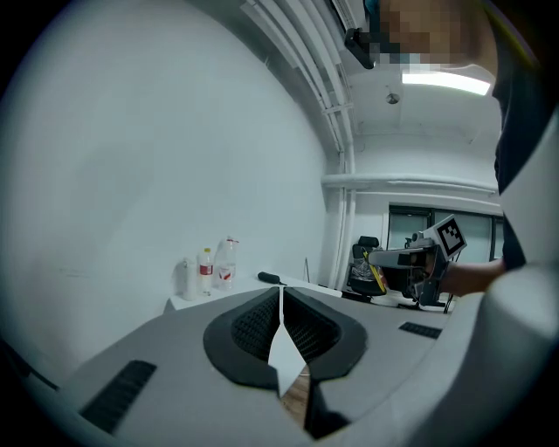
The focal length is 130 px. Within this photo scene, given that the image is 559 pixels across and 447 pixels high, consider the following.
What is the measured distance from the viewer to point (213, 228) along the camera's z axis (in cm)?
66.6

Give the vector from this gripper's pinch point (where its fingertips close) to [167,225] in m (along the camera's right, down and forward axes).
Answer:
(-0.503, -0.042, 0.357)

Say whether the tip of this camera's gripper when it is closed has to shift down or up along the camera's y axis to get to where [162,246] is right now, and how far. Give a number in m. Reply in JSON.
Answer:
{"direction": "down", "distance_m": 0.049}

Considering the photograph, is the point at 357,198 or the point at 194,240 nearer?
the point at 194,240

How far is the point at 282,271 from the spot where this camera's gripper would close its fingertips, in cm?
127.4

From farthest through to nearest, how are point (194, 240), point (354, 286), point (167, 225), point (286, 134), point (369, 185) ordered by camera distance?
point (369, 185), point (354, 286), point (286, 134), point (194, 240), point (167, 225)

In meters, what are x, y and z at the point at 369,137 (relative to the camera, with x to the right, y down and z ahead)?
(1.771, -1.716, 2.060)

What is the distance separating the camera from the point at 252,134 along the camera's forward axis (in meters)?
0.82

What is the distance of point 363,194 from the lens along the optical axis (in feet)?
7.27

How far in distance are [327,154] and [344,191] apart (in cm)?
86.5

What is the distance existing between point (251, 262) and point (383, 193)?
99.25 inches

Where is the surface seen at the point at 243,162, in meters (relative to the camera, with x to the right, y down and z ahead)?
(-0.246, -0.391, 0.790)

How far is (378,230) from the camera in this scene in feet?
6.75

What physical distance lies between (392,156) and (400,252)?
2.82 metres

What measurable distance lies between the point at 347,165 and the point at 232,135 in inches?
83.75

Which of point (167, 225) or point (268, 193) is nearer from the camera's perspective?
point (167, 225)

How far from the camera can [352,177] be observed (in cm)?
188.6

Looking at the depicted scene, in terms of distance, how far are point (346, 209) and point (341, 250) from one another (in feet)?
2.47

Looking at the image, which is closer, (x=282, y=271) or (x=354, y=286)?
(x=282, y=271)

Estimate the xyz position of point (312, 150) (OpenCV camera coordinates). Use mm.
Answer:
(450, -1057, 1746)

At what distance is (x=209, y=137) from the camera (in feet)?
1.89

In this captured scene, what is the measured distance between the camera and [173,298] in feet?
1.51

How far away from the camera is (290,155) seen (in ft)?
4.14

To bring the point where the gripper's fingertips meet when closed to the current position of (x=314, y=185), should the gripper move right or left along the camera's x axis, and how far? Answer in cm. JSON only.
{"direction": "right", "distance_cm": 47.3}

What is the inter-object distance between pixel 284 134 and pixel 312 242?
1496 mm

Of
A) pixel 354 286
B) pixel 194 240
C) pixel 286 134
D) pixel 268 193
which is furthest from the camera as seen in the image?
pixel 354 286

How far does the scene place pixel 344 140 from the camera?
2.04 m
